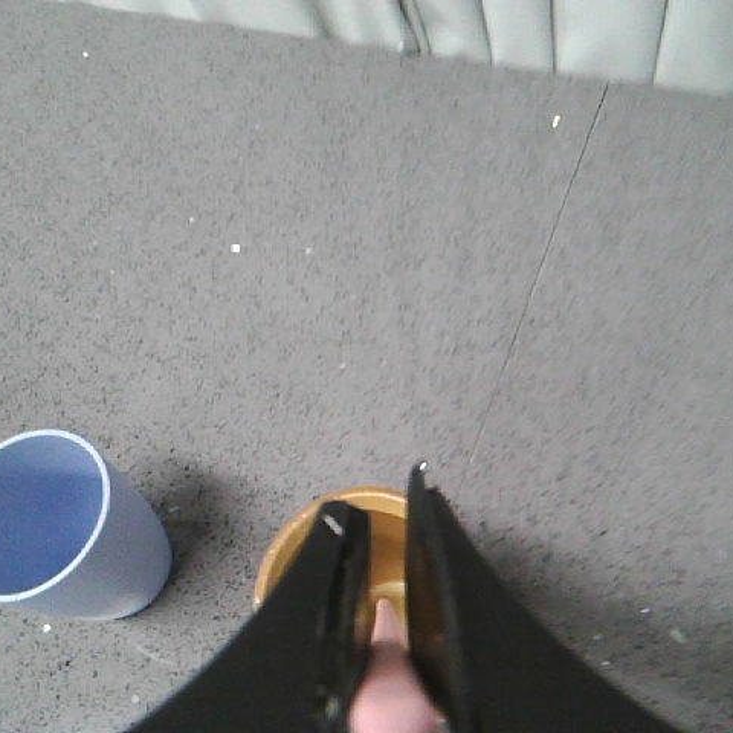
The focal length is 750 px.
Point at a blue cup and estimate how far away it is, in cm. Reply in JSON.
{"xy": [48, 533], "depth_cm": 39.7}
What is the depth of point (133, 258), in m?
0.544
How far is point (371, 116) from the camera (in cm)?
58.1
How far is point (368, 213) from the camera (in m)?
0.534
